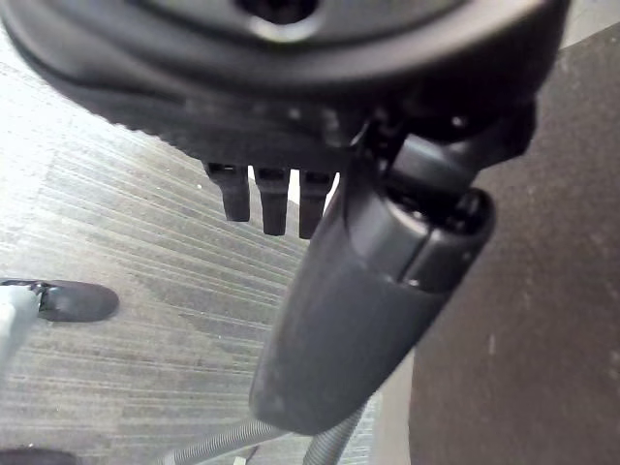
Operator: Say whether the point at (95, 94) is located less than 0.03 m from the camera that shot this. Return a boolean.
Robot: false
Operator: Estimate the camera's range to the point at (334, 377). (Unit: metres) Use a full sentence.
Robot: The estimated depth of the point at (334, 377) from the camera is 0.079 m.
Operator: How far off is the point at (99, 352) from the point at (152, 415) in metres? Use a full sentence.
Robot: As the crow flies, the point at (152, 415) to the point at (99, 352) is 0.149 m.
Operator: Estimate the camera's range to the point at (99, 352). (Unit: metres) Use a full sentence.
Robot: Relative to the camera, the point at (99, 352) sits at a depth of 0.504 m.
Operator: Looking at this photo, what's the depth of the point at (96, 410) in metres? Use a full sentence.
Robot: The camera is separated from the point at (96, 410) by 0.491 m.
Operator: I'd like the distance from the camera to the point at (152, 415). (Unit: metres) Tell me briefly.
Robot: The depth at the point at (152, 415) is 0.535 m.
